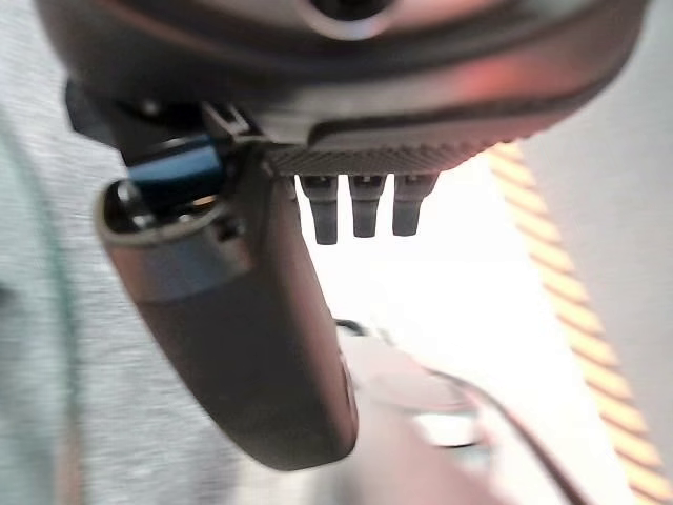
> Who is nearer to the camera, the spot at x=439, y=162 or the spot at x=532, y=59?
spot at x=532, y=59
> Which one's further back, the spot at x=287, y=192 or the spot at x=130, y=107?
spot at x=287, y=192
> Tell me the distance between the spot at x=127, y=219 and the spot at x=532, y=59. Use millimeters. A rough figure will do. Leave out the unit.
66
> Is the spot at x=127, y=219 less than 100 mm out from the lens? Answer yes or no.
yes
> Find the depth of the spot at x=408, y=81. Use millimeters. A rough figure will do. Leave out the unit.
44
